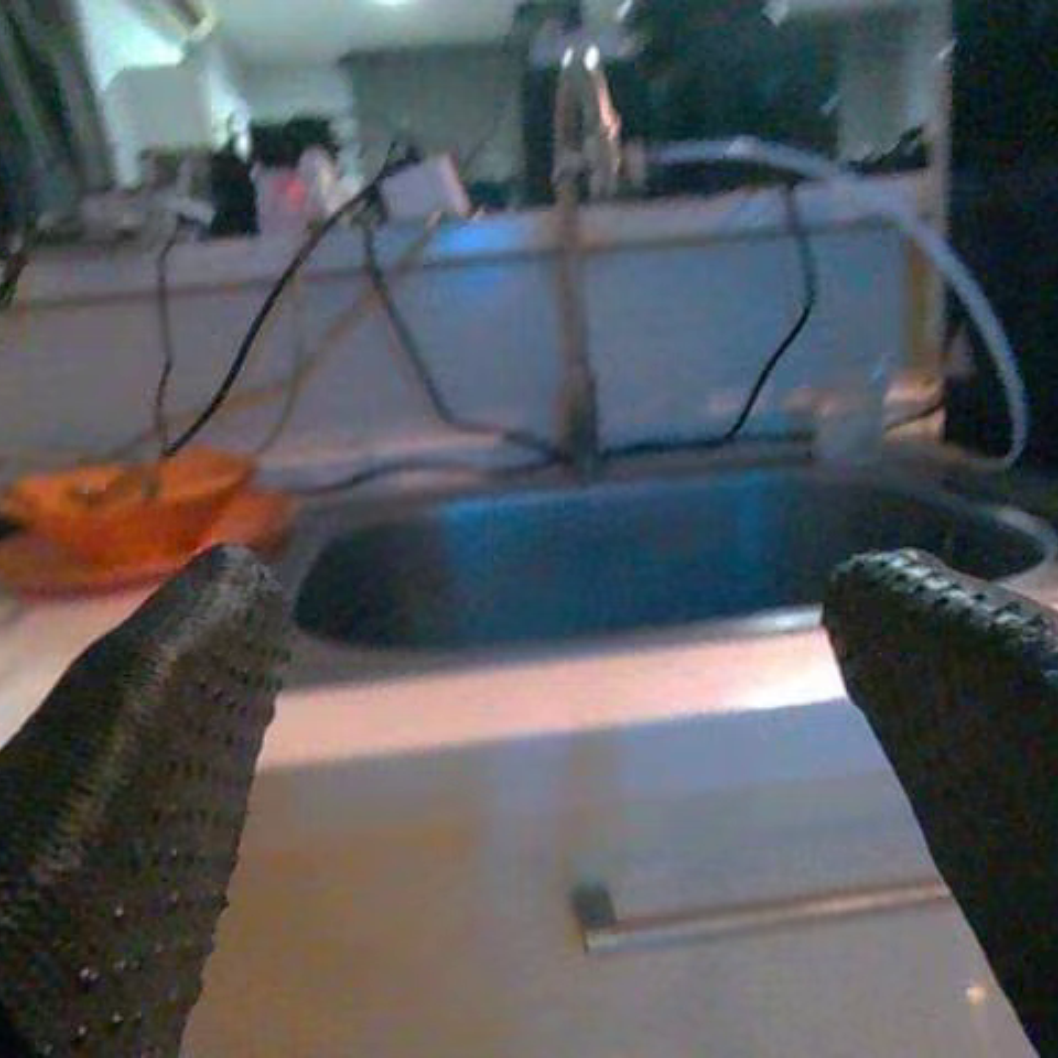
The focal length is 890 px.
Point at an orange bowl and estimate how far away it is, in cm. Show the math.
Location: (120, 516)
Edge pixels: (26, 528), (237, 495)
Span in the image = √((237 - 26)² + (528 - 495)²) = 214 px
Real span ≈ 14.0 cm
Distance = focal length · real span / span in the image = 890 · 14.0 / 214 = 58.2 cm
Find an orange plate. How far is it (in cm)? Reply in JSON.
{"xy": [252, 516], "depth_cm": 67.4}
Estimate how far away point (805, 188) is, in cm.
77.8
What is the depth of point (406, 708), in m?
0.369
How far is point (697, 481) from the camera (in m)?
0.747
